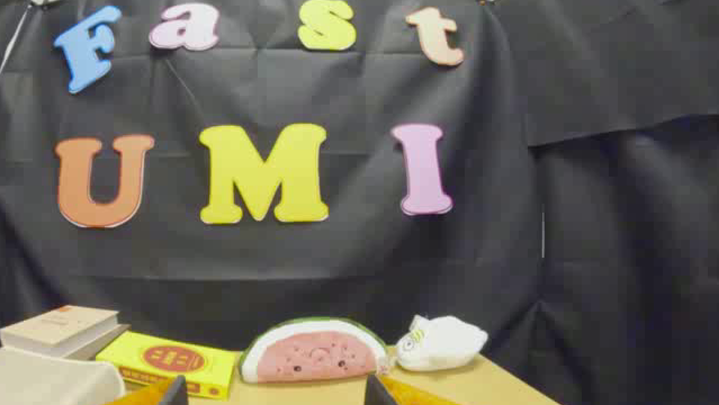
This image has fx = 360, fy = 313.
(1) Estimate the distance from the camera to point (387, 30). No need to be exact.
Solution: about 1.14 m
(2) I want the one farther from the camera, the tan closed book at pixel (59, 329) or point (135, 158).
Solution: point (135, 158)
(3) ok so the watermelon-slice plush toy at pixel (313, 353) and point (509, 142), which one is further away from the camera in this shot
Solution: point (509, 142)
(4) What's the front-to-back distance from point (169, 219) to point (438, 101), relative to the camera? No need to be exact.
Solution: about 0.22 m
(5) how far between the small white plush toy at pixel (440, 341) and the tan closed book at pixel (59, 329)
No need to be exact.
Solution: about 0.79 m
